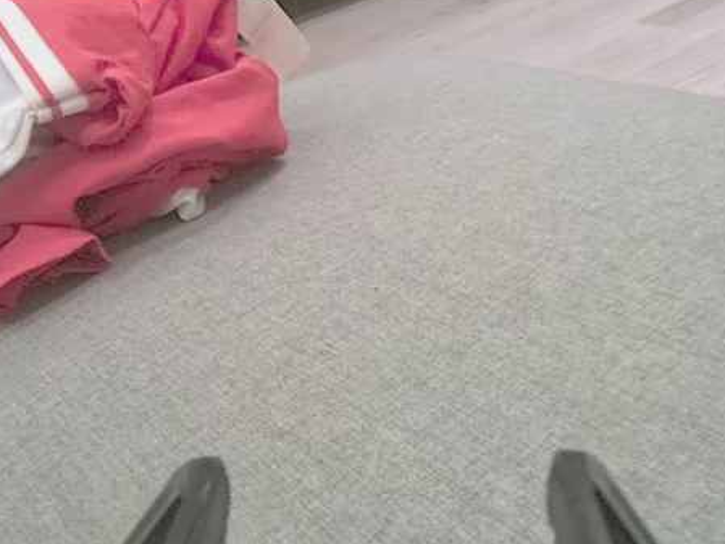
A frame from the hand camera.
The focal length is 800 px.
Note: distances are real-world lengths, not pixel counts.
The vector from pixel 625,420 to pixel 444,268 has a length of 9 cm.
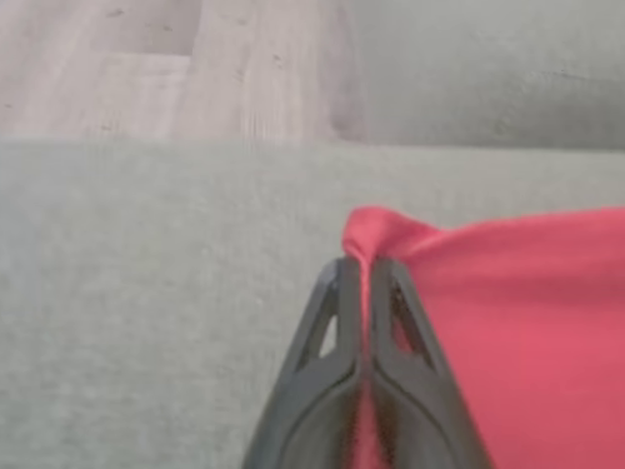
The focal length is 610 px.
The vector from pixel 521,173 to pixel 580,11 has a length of 24 cm.
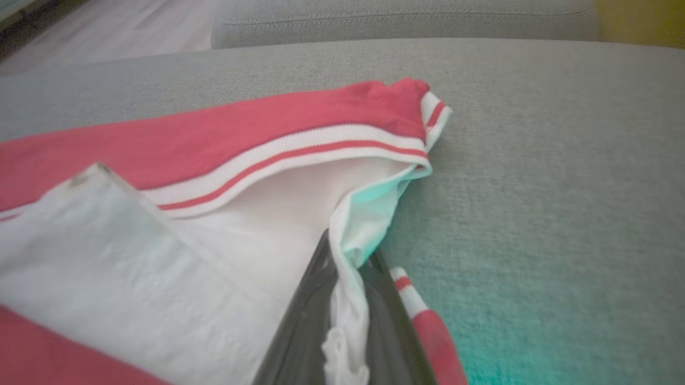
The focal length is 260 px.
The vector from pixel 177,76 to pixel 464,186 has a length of 22 cm.
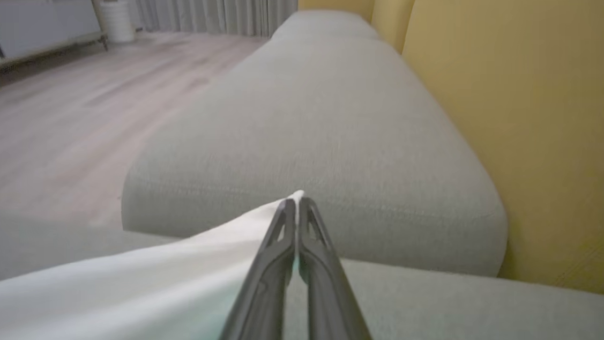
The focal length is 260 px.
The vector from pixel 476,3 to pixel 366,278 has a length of 69 cm.
